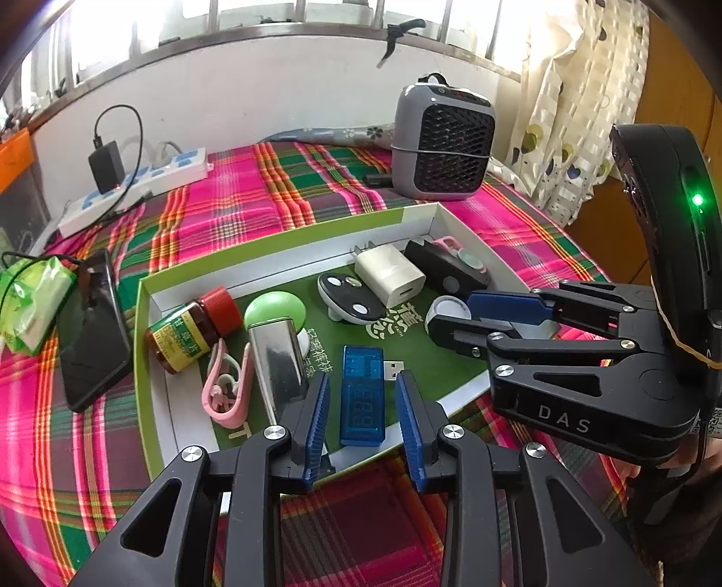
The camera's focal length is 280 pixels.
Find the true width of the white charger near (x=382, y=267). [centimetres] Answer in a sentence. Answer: In reality, the white charger near (x=382, y=267) is 4.6 cm wide.
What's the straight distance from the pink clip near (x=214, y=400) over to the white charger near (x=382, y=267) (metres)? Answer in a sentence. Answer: The 3D distance between the pink clip near (x=214, y=400) and the white charger near (x=382, y=267) comes to 0.129 m.
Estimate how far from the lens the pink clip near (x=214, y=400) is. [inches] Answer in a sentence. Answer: The camera is separated from the pink clip near (x=214, y=400) by 4.7 in.
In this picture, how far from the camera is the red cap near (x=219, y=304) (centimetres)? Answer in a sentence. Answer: Looking through the camera, the red cap near (x=219, y=304) is about 14.0 cm away.
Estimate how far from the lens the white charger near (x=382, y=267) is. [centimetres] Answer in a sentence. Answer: Seen from the camera, the white charger near (x=382, y=267) lies at a depth of 18.1 cm.
